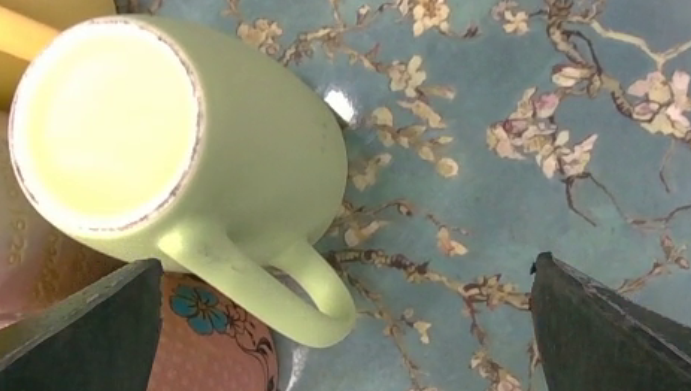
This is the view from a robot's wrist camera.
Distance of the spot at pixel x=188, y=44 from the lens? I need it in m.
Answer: 0.166
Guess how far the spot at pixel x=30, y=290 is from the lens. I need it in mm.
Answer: 223
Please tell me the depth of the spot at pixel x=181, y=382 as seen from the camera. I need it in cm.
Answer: 19.6
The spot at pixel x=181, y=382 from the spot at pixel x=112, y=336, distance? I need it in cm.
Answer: 8.5
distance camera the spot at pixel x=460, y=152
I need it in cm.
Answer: 24.5
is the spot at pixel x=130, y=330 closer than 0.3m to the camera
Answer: Yes.
